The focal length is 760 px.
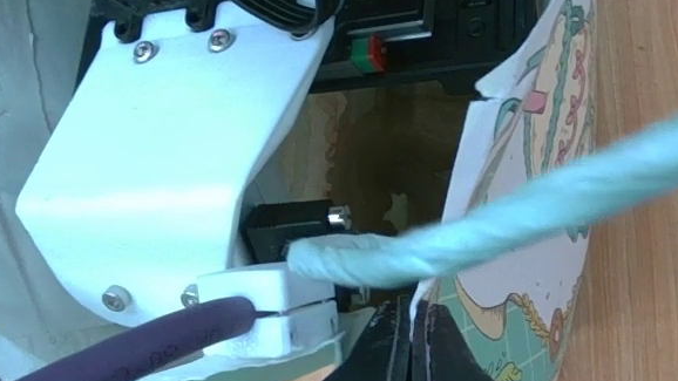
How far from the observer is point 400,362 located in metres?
0.109

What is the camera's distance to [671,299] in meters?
0.351

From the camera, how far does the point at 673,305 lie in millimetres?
350

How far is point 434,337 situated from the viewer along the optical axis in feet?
0.398

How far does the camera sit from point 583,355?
0.360 m

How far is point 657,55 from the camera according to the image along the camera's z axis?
352mm

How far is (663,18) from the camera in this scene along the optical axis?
351mm

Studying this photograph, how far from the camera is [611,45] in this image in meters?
0.357
